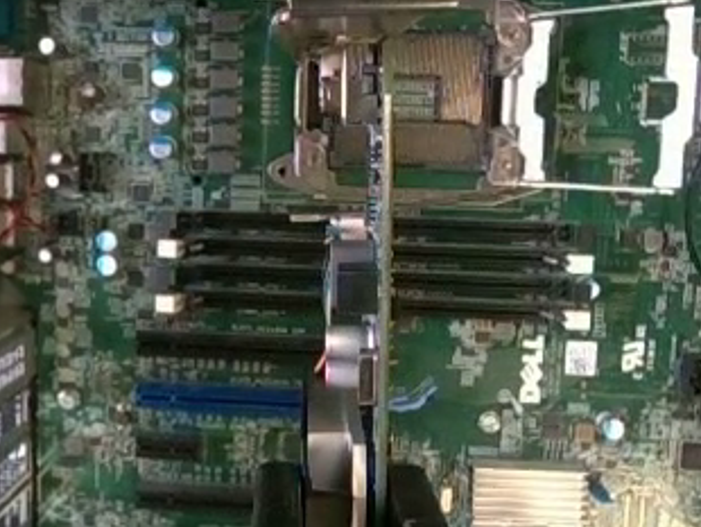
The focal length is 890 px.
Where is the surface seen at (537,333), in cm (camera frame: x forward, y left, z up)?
(34.0, -6.9, -2.6)

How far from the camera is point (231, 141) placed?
0.327 meters

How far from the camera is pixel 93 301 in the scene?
341 mm

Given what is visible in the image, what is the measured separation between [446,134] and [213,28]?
0.309 ft

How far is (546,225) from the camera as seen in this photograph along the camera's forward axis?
33.0 centimetres

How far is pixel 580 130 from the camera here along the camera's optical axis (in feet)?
1.085

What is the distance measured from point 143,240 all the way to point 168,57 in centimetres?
7.0

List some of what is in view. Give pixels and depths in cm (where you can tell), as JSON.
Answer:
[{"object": "gpu", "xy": [365, 356], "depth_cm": 14.9}, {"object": "processor socket", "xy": [401, 96]}]

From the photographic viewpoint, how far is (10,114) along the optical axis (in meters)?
0.306

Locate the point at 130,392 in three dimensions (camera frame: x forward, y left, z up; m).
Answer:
(0.345, 0.087, -0.051)

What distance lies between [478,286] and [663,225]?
0.232 feet

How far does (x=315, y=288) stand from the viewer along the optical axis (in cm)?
33.6

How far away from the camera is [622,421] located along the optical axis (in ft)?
1.117

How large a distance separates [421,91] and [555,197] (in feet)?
0.205

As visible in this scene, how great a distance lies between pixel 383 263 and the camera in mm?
146
